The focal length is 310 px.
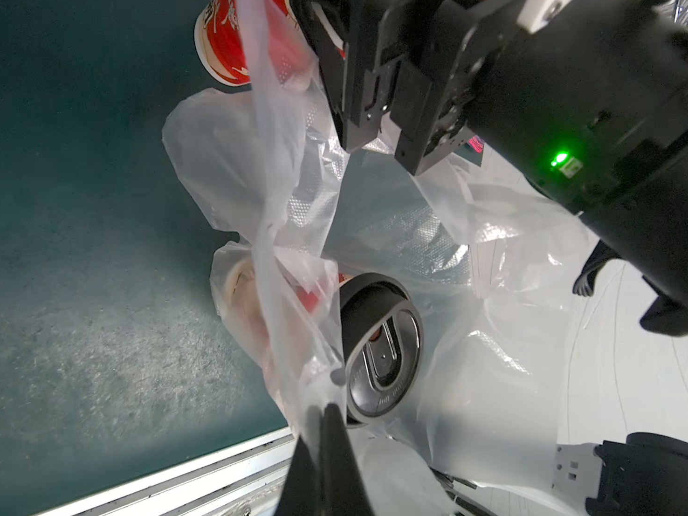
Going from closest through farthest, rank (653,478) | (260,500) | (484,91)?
(484,91)
(653,478)
(260,500)

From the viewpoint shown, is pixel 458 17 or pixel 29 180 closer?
pixel 458 17

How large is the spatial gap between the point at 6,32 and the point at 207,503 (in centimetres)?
38.5

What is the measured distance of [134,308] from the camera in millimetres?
237

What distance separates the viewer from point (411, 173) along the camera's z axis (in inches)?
4.99

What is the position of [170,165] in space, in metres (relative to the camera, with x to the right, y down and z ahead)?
(-0.142, -0.071, 0.244)

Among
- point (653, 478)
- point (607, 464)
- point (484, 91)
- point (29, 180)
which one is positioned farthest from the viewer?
point (607, 464)

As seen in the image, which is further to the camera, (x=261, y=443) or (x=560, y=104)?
(x=261, y=443)

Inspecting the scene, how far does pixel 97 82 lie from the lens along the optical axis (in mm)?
202

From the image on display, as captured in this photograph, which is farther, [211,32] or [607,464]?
[607,464]

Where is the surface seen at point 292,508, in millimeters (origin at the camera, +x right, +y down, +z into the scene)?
(-10, 46, 61)

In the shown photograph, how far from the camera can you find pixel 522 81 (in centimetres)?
10.4

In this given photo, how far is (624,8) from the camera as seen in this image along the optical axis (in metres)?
0.10

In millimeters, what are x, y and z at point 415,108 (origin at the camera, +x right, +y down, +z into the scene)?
(24, -48, 108)

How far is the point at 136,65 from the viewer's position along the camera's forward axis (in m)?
0.22

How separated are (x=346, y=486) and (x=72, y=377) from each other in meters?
0.25

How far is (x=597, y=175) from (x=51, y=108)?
11.32 inches

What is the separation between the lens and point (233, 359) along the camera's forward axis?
311mm

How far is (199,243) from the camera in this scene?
27.0 cm

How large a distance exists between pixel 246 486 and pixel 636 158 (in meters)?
0.41

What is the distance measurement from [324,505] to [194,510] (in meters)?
0.32

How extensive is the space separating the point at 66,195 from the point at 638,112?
290mm

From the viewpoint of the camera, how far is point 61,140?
19.2cm
